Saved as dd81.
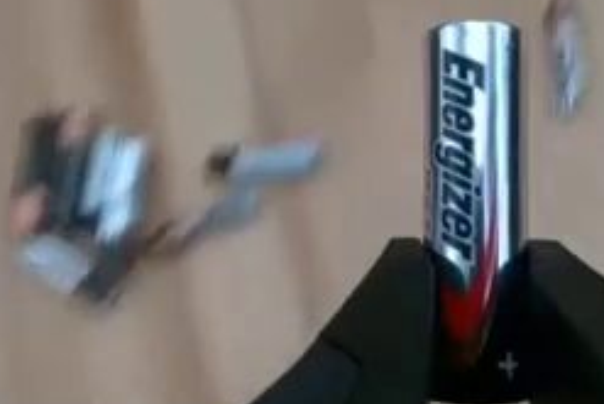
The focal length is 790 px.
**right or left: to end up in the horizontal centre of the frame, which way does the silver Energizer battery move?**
Left

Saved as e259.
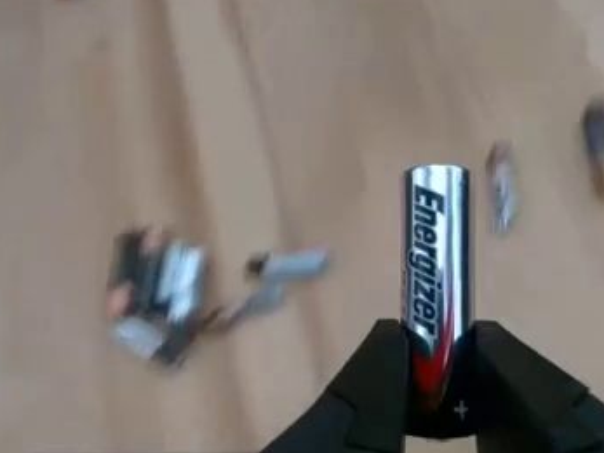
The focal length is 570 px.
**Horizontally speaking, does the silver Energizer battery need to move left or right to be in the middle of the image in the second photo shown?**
Left

